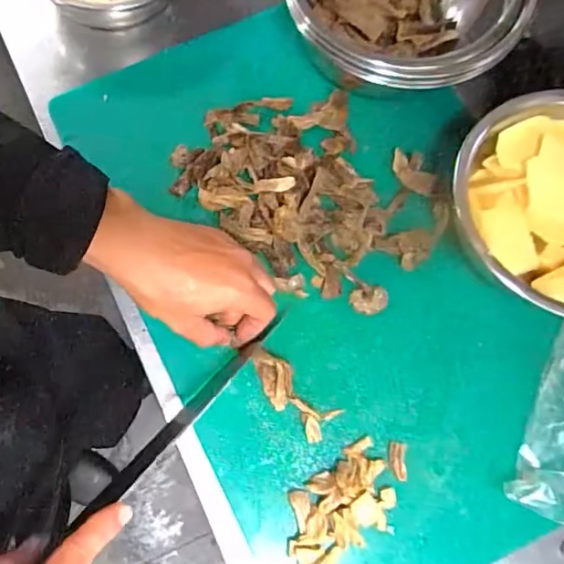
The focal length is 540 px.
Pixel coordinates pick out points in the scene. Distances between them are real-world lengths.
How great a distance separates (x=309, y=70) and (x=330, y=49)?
0.063 meters

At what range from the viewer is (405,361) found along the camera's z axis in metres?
0.464

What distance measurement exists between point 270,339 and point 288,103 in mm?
219

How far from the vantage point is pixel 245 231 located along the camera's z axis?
1.500ft

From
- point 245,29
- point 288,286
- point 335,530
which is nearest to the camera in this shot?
point 335,530

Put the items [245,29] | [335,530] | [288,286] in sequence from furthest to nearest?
1. [245,29]
2. [288,286]
3. [335,530]

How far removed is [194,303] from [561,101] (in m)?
0.340

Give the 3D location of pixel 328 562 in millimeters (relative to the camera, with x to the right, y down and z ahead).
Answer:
(27, 200, 404)

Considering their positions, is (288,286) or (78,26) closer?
(288,286)

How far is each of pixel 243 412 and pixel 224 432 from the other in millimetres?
21

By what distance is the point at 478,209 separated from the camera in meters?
0.485

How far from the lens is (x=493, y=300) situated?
1.615 feet

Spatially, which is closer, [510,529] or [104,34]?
[510,529]

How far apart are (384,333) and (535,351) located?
0.120 metres

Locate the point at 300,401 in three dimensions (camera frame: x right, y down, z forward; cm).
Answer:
(0.9, 9.2, 43.4)

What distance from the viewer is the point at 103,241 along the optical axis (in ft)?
1.091

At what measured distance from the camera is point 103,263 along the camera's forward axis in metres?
0.336

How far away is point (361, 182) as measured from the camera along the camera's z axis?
0.489m

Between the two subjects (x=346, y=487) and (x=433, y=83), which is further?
(x=433, y=83)

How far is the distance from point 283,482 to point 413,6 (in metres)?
0.435

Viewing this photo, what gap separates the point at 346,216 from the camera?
0.477m

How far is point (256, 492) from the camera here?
16.35 inches

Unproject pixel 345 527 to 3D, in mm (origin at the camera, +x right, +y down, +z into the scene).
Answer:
(39, 174, 404)
